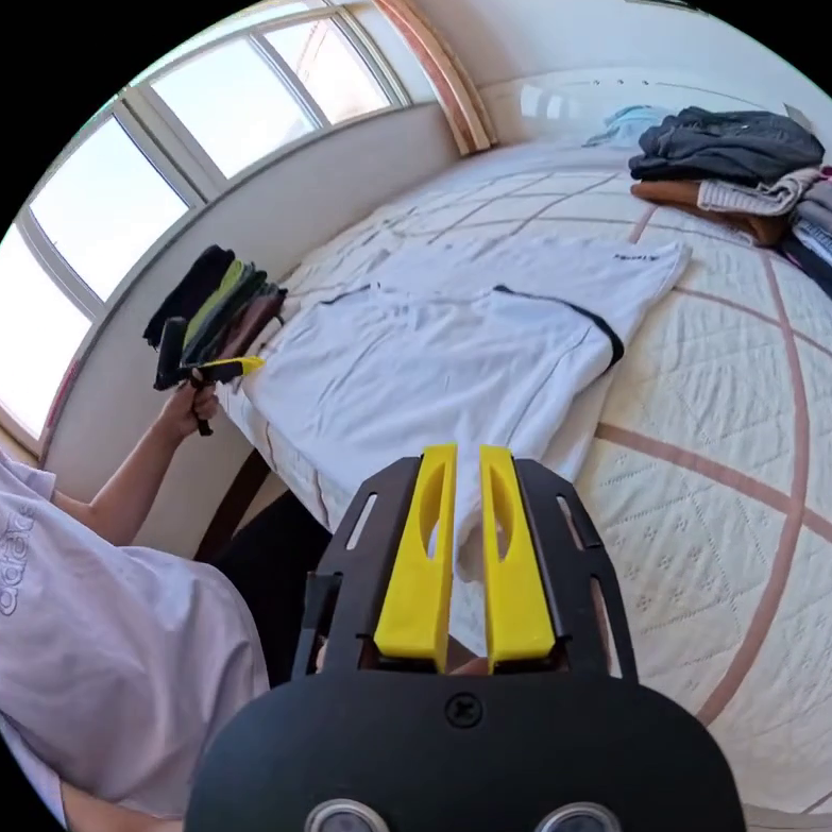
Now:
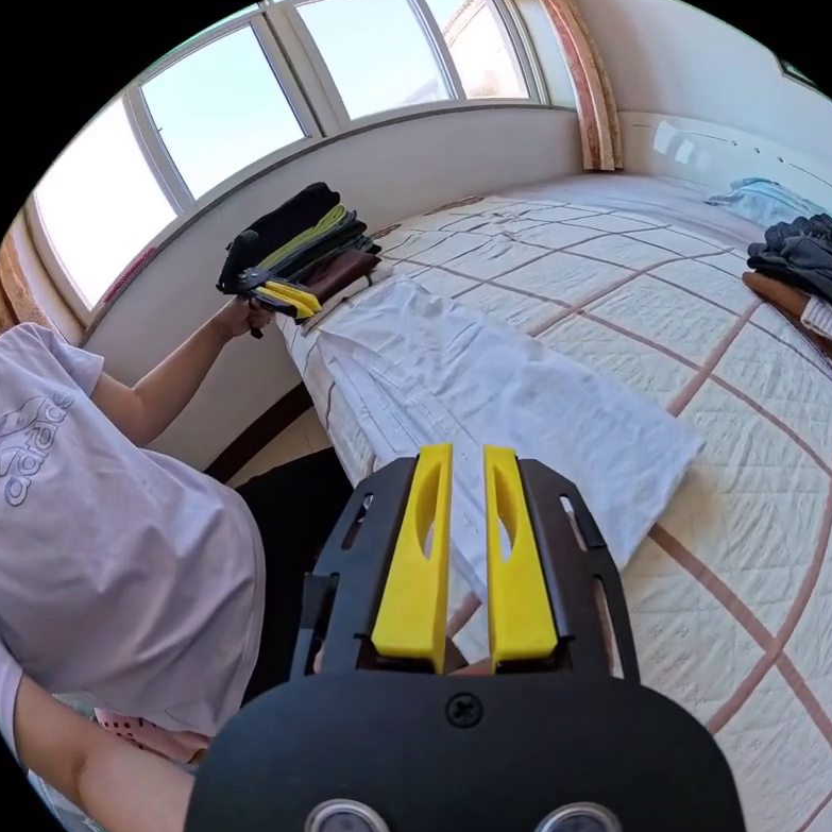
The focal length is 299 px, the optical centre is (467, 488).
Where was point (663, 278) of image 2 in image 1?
[553, 217]
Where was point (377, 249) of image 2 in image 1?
[284, 291]
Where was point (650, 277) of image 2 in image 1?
[541, 220]
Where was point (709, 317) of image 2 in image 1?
[606, 233]
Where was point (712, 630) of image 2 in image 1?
[715, 512]
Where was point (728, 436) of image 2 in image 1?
[656, 322]
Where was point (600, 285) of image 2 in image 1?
[496, 242]
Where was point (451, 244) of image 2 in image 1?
[349, 261]
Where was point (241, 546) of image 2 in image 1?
[227, 612]
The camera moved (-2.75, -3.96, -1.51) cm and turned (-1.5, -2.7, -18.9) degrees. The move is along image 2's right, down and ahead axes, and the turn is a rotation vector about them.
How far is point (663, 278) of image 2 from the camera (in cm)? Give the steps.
Same point in image 1: (553, 217)
Lens distortion: too large to triangulate
Depth by eye: about 36.4 cm
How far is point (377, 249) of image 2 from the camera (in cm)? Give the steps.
Same point in image 1: (284, 291)
Lens distortion: too large to triangulate
Depth by eye: about 76.0 cm
